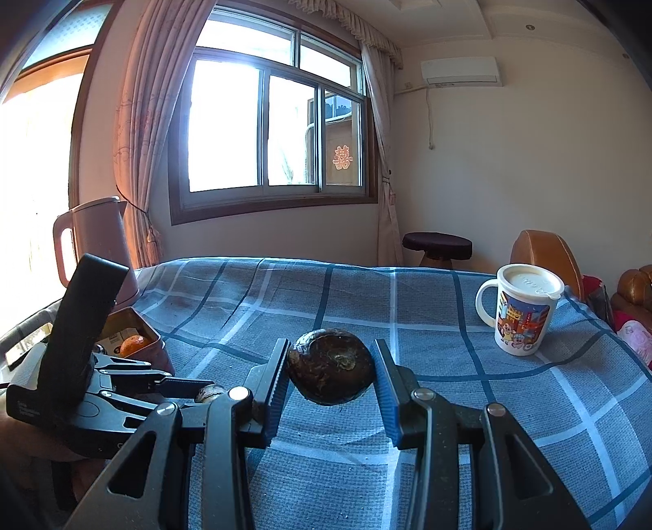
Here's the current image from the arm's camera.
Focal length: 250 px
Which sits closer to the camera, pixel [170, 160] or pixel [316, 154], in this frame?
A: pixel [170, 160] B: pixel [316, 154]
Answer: A: pixel [170, 160]
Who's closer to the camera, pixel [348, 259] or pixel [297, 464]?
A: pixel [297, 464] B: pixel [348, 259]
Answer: A: pixel [297, 464]
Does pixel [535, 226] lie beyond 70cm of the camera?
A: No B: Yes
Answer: B: Yes
